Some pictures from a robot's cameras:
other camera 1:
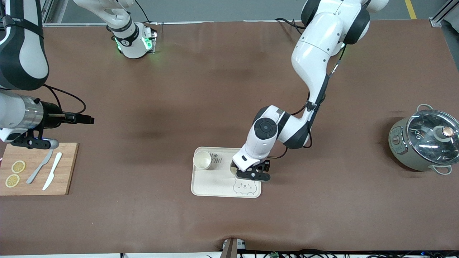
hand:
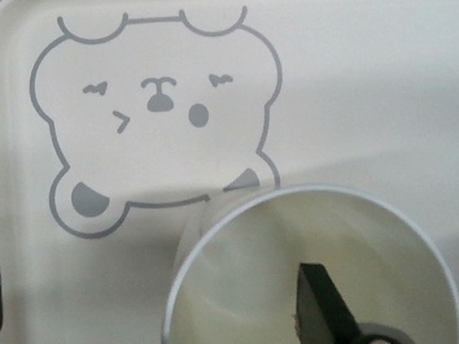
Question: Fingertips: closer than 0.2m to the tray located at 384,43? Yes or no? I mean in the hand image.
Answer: yes

